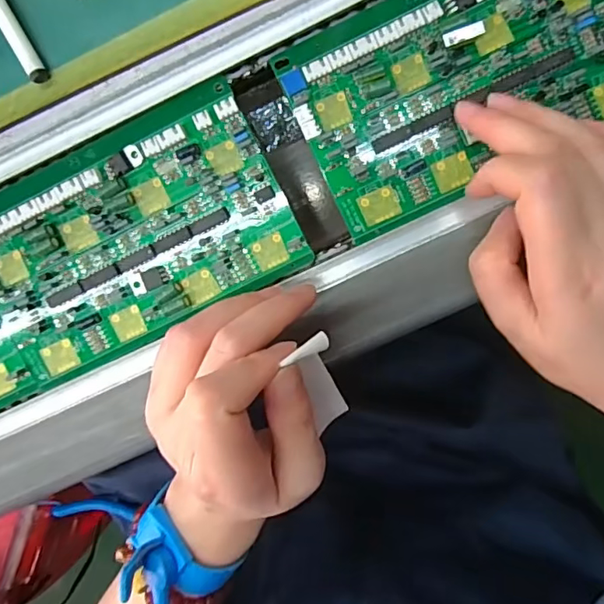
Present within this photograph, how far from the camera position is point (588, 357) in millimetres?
200

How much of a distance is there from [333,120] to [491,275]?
102 millimetres

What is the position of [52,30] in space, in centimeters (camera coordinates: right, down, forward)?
(-11.2, -12.4, 22.3)

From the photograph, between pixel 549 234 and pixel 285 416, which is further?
pixel 285 416

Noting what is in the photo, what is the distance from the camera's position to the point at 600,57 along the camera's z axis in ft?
0.716

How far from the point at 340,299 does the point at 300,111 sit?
9.0 centimetres

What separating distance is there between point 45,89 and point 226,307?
130 millimetres

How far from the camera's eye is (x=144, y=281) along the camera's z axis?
0.254 meters

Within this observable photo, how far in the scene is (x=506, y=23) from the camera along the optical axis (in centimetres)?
21.9

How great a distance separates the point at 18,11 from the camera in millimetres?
223

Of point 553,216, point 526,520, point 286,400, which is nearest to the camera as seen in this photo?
point 553,216

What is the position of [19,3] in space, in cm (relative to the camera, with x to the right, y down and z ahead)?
(-12.7, -13.6, 22.2)

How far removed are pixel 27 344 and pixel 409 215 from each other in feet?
0.660

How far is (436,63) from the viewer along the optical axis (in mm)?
223

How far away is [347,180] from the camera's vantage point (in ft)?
0.786

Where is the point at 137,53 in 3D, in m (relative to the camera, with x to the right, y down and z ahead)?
(-0.072, -0.110, 0.217)

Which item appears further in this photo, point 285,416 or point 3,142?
point 3,142

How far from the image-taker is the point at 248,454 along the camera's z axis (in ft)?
0.616

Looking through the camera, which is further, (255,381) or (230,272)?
(230,272)

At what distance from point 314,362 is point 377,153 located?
3.99 inches

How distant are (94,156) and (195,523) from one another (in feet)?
0.584

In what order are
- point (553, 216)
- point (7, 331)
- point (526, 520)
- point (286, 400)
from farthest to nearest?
point (526, 520) > point (7, 331) > point (286, 400) > point (553, 216)

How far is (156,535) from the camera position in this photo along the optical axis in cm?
25.7
